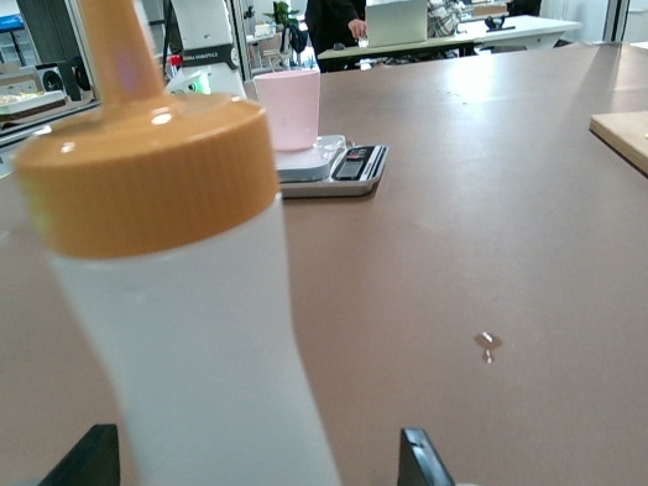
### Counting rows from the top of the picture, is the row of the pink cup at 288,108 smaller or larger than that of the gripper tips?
smaller

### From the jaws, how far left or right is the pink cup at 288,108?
0.8 cm right

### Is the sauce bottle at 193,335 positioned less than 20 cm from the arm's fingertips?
yes

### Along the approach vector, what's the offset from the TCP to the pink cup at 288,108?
39.0 cm

